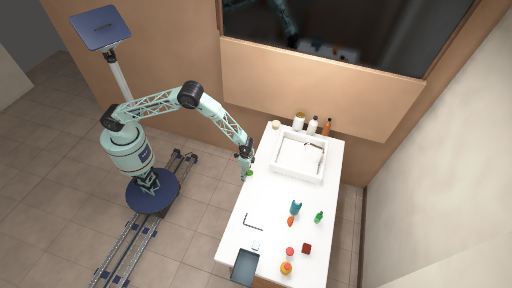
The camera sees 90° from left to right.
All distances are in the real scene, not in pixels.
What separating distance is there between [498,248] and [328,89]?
4.453 ft

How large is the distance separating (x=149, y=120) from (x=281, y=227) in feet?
7.46

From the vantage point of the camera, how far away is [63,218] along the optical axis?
2.54m

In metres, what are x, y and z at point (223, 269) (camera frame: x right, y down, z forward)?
(-0.293, 1.133, 2.328)

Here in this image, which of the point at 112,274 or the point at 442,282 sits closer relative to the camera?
the point at 442,282

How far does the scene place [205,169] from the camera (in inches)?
116.71

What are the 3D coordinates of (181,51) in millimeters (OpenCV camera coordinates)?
(-643, -798, 2226)

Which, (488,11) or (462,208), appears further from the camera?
(488,11)

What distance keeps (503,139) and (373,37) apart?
34.05 inches

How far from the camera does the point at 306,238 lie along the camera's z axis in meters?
1.67

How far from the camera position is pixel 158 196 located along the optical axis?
245.2 cm

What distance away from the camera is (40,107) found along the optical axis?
134.80 inches

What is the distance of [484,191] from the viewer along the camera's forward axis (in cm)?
116.8

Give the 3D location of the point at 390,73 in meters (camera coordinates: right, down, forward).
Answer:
(0.900, -0.472, 1.726)

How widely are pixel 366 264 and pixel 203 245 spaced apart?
1.48 m

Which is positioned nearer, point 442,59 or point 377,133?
point 442,59

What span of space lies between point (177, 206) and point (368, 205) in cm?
196.1

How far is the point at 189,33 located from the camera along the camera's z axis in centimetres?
206.4

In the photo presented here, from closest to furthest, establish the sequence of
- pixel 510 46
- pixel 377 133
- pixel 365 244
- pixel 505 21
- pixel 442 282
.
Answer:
pixel 442 282
pixel 510 46
pixel 505 21
pixel 377 133
pixel 365 244

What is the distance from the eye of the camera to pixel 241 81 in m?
2.14

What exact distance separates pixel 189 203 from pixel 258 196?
1.15 meters

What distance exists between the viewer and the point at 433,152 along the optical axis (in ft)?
5.54

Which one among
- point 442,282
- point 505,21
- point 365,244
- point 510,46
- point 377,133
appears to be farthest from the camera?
point 365,244
